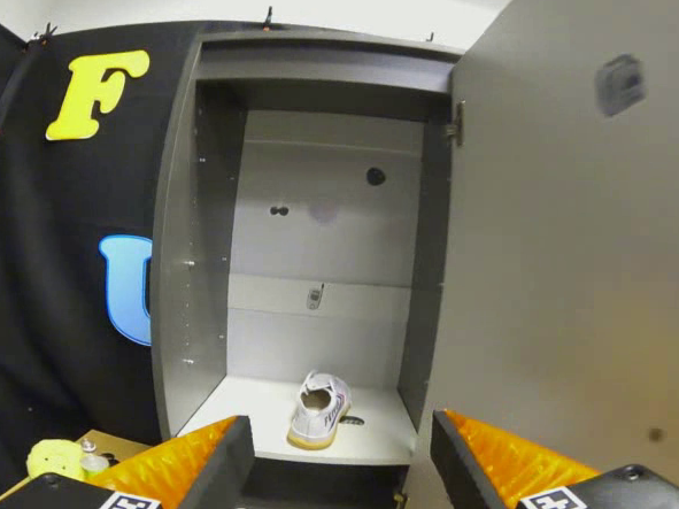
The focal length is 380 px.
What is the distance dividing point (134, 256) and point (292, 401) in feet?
1.69

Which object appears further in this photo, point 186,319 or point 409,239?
point 409,239

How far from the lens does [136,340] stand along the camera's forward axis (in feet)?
2.49

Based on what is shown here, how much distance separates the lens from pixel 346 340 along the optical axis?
67.3 cm

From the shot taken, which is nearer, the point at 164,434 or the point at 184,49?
the point at 164,434

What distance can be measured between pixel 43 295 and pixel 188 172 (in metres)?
0.67

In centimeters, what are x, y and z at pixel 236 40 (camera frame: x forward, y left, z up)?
(40.6, 13.6, 32.2)

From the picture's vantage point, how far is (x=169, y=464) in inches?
3.72

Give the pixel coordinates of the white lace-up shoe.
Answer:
[318, 410]

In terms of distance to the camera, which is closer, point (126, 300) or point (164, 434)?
point (164, 434)

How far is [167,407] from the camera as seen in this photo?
0.39 m

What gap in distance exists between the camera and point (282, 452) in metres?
0.41

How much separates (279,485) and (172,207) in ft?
1.90

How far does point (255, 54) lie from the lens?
1.370 feet

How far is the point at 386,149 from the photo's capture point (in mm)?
677

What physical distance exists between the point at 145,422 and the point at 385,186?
0.85 metres

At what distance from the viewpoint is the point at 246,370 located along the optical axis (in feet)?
2.17

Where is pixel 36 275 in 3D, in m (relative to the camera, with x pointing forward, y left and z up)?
(0.728, 0.772, -0.056)
